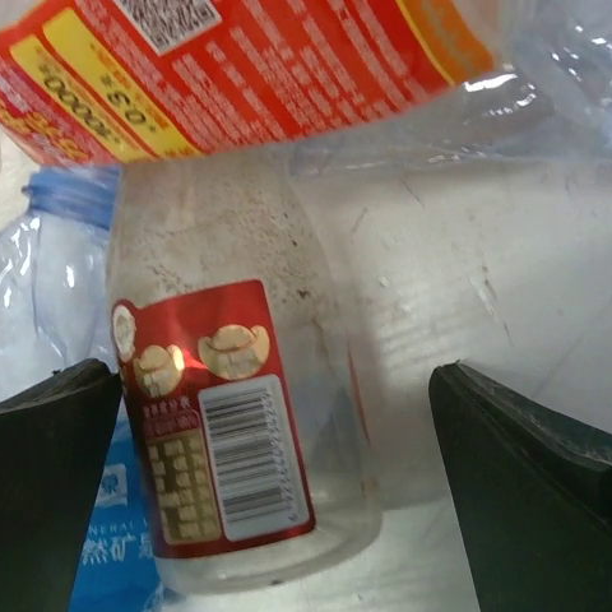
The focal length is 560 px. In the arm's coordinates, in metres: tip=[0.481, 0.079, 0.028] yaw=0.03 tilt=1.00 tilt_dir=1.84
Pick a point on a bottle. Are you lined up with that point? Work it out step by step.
Bottle: at (230, 341)
Going straight down, the gripper lands at: (273, 373)
Gap right in the image: about 0.002 m
Gap up in the image: about 0.008 m
Image right, in the arm's axes = (cos(yaw), sin(yaw)) = (cos(0.03), sin(0.03)) = (1.000, 0.030)
Image up, in the arm's axes = (-sin(yaw), cos(yaw)) = (-0.030, 1.000)
Move = gap right * image right + gap up * image up = 0.002 * (1.000, 0.030) + 0.008 * (-0.030, 1.000) = (0.002, 0.008) m
Goal = tip + move = (0.481, 0.079) + (0.002, 0.008) = (0.483, 0.087) m
Length of the move = sqrt(0.002^2 + 0.008^2) = 0.008 m
Lined up (within 0.02 m)? 0.008 < 0.02, so yes
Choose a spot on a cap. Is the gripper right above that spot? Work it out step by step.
Cap: at (68, 191)
Going straight down, the gripper lands at: (273, 373)
Gap right in the image: about -0.064 m
Gap up in the image: about 0.055 m
Image right, in the arm's axes = (cos(yaw), sin(yaw)) = (cos(0.03), sin(0.03)) = (1.000, 0.030)
Image up, in the arm's axes = (-sin(yaw), cos(yaw)) = (-0.030, 1.000)
Move = gap right * image right + gap up * image up = -0.064 * (1.000, 0.030) + 0.055 * (-0.030, 1.000) = (-0.066, 0.053) m
Goal = tip + move = (0.481, 0.079) + (-0.066, 0.053) = (0.415, 0.132) m
Length of the move = sqrt((-0.066)^2 + 0.053^2) = 0.085 m
Lined up (within 0.02 m)? 0.085 >= 0.02, so no
